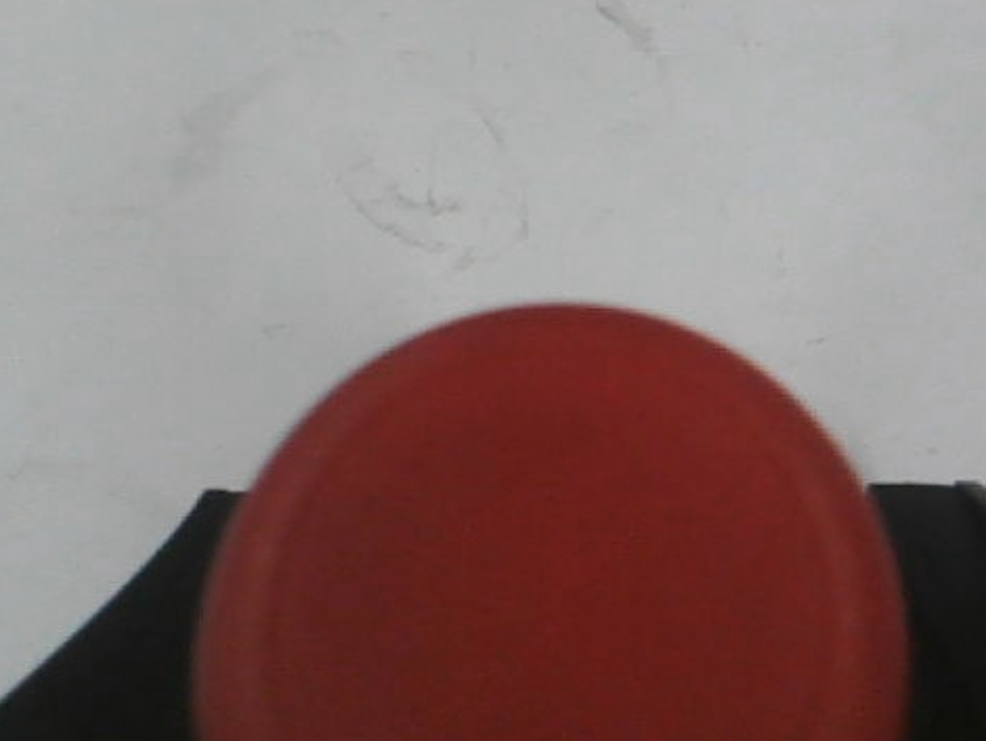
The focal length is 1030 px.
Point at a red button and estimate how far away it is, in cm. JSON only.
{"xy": [561, 576], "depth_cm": 7.7}
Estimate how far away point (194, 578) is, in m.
0.09
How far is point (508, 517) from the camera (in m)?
0.08
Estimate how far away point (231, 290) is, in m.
0.15
